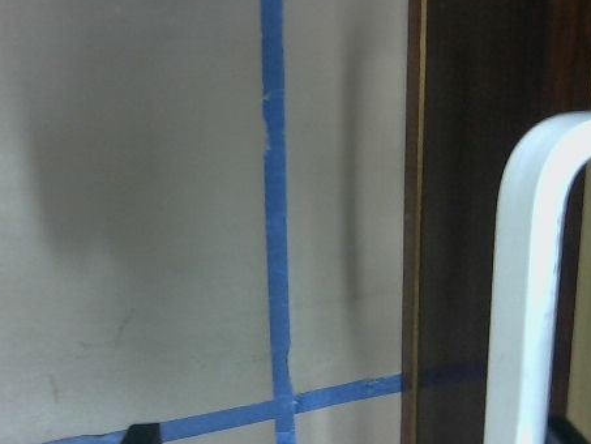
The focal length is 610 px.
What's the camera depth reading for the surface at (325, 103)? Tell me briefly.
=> The depth at the surface at (325, 103) is 0.282 m.
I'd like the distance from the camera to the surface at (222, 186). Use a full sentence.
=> The distance from the camera to the surface at (222, 186) is 0.276 m.
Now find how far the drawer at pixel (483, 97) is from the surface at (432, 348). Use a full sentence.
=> A string stretched from the surface at (432, 348) to the drawer at pixel (483, 97) would measure 0.123 m.
